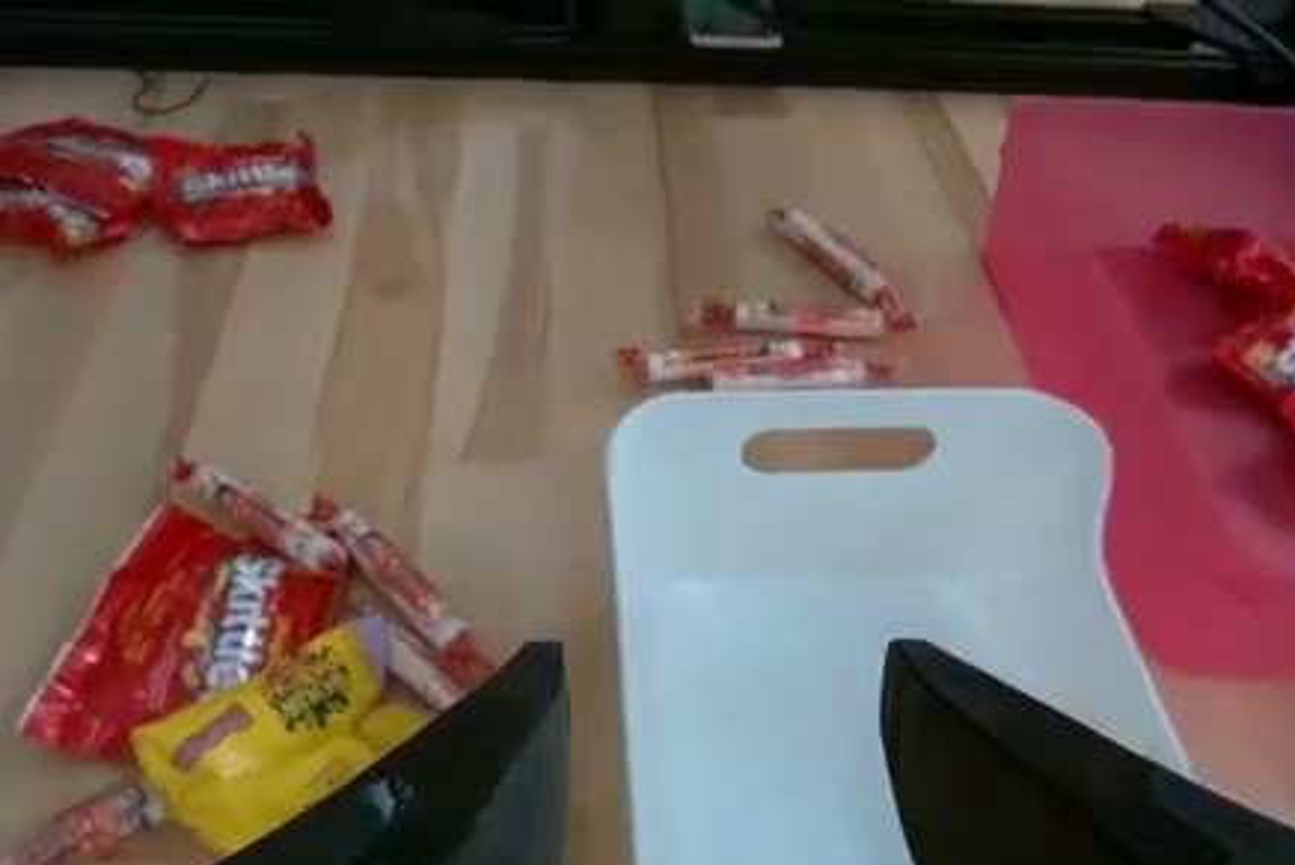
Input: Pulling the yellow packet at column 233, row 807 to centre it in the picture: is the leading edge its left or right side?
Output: right
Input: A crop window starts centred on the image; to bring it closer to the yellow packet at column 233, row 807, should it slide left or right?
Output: left
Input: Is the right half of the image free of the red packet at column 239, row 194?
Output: yes
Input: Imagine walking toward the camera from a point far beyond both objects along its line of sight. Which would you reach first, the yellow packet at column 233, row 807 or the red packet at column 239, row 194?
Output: the red packet
